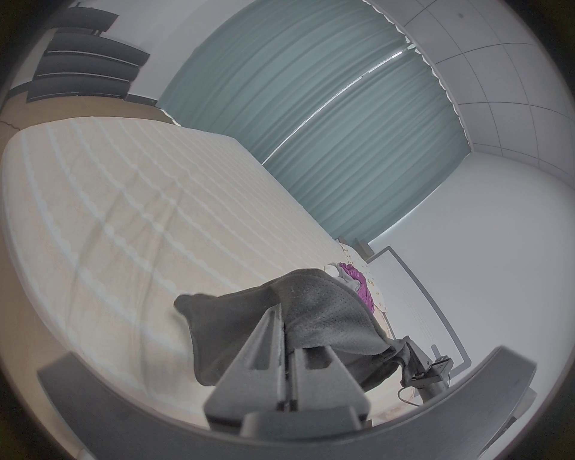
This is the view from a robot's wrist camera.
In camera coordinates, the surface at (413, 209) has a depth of 1.727 meters.
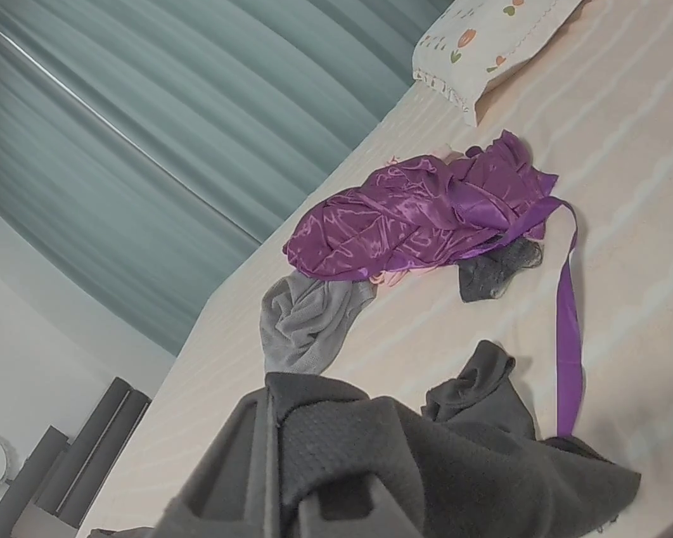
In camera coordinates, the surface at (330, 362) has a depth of 0.470 meters.
